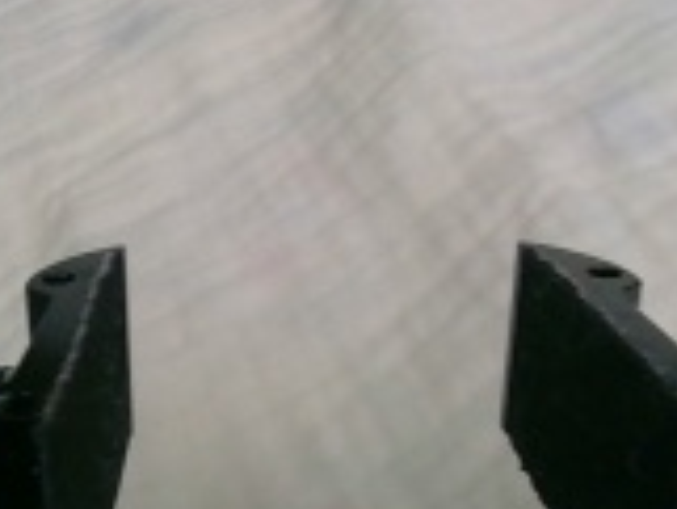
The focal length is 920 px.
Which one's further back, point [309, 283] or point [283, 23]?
point [283, 23]
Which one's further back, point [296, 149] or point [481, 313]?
point [296, 149]
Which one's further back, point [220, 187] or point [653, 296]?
point [220, 187]
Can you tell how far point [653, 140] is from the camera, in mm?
180
